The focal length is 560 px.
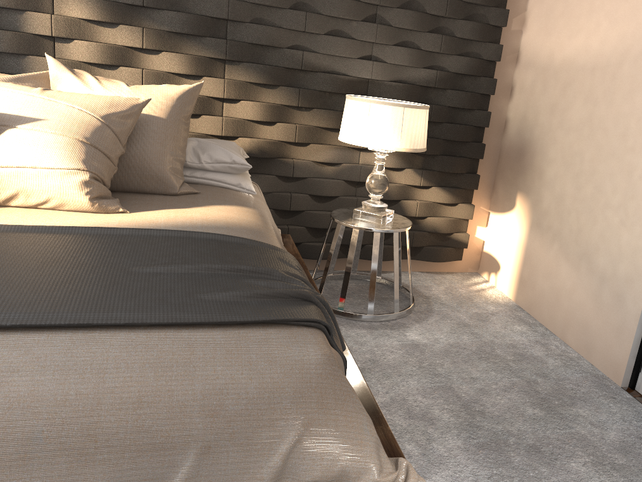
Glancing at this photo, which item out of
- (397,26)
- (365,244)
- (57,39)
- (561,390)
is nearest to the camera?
(561,390)

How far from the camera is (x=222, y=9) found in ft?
9.52

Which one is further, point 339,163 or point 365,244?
point 365,244

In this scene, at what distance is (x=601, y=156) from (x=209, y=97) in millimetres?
2036

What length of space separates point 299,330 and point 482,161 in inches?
98.7

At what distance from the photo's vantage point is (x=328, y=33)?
120 inches

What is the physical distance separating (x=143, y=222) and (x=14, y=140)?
493 mm

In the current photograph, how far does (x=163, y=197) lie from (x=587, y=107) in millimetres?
2084

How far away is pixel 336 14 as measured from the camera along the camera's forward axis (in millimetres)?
3011

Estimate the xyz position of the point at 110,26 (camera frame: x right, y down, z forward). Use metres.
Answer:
(-1.03, -1.06, 2.86)

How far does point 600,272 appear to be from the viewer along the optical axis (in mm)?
2570

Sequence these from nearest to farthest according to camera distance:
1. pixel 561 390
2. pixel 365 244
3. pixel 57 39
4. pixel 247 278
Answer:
pixel 247 278 → pixel 561 390 → pixel 57 39 → pixel 365 244

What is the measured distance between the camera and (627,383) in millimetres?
2417

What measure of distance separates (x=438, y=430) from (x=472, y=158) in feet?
6.39

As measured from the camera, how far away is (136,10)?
9.39 feet

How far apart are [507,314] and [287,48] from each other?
193 cm

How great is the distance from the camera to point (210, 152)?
2695 mm

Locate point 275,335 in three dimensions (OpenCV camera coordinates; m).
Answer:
(-0.11, 0.23, 1.38)

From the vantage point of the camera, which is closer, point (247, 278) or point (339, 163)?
point (247, 278)

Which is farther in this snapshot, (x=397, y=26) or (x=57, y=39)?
(x=397, y=26)

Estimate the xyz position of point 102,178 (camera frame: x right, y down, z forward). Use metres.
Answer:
(-0.77, -0.22, 2.08)

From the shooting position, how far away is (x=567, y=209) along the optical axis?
2834 mm

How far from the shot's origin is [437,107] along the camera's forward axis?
10.8 feet
